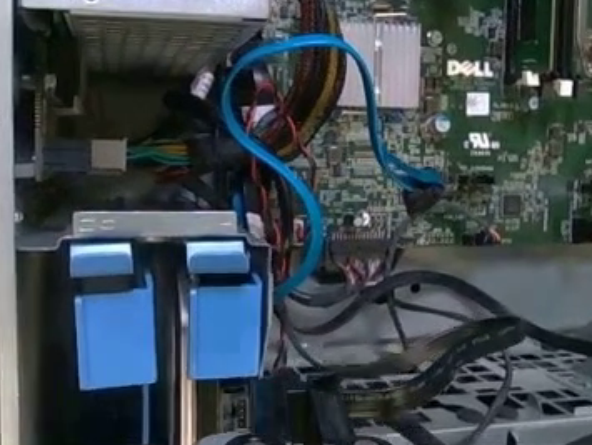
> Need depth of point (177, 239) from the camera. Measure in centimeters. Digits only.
18.1
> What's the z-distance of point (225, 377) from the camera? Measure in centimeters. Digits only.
18.5
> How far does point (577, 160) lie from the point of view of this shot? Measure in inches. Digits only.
14.7
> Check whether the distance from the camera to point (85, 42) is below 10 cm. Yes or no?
No.
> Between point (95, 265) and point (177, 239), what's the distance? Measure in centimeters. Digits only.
2.4
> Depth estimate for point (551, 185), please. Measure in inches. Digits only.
14.5
